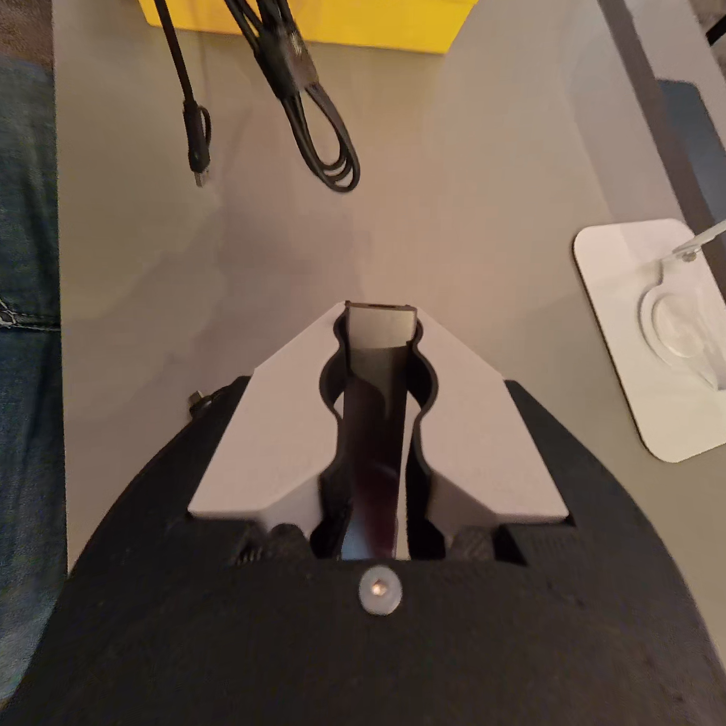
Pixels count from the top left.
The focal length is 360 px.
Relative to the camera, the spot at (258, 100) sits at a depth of 0.29 m.
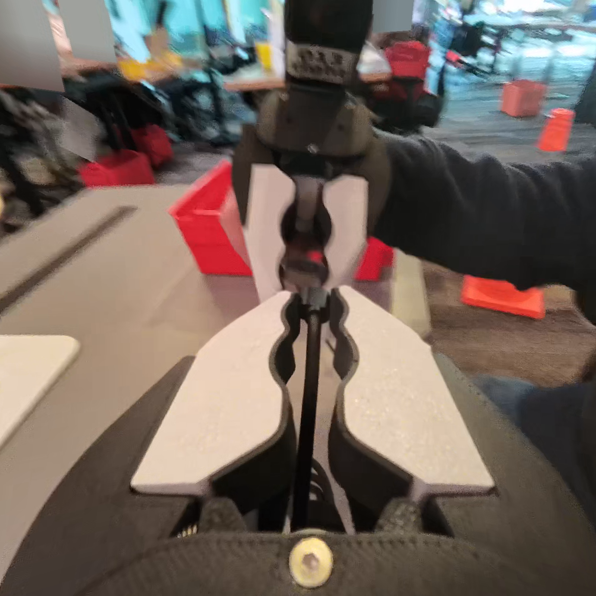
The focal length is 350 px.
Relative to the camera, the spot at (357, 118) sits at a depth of 0.22 m.
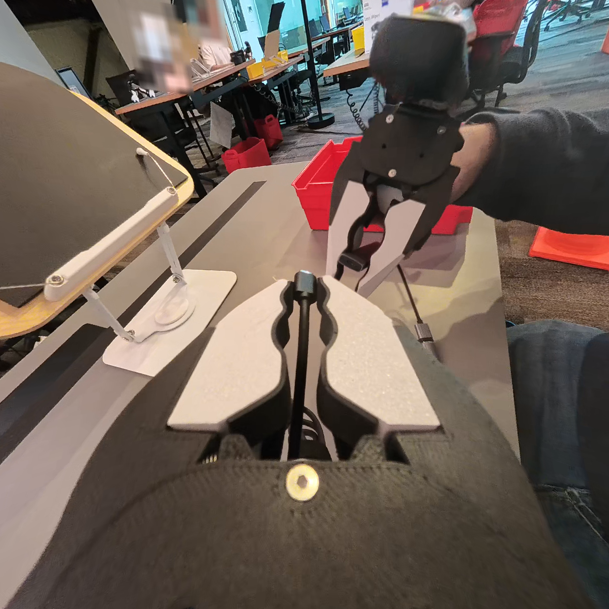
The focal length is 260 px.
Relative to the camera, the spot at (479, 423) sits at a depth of 0.06 m.
